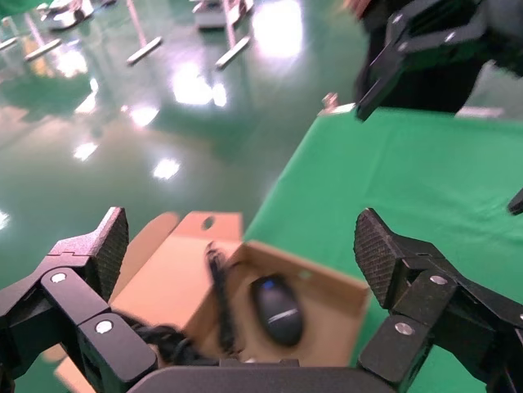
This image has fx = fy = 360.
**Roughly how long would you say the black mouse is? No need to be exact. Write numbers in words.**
four inches

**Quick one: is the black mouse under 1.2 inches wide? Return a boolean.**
false

